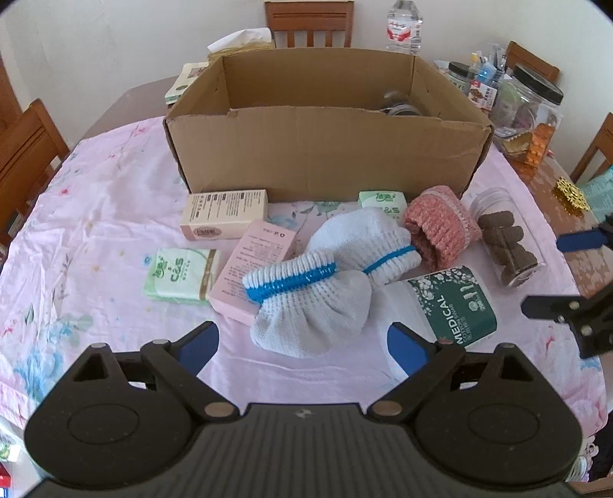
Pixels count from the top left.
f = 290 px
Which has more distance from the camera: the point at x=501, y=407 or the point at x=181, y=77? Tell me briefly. The point at x=181, y=77, by depth.
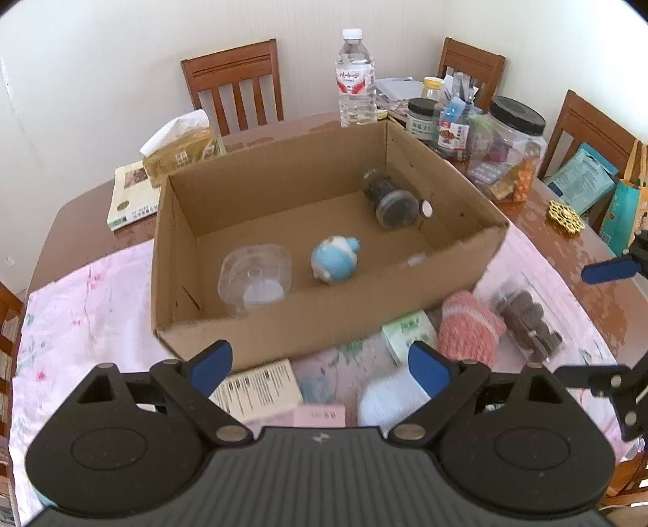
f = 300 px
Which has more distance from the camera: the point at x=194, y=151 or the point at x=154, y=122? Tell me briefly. The point at x=154, y=122, by depth.
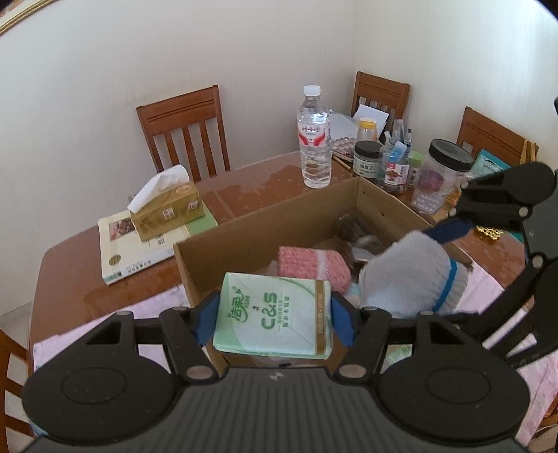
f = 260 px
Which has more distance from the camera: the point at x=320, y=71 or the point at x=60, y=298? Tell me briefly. The point at x=320, y=71, by depth.
